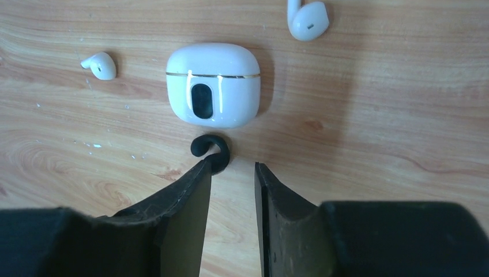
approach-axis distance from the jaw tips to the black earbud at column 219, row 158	0.4 inches
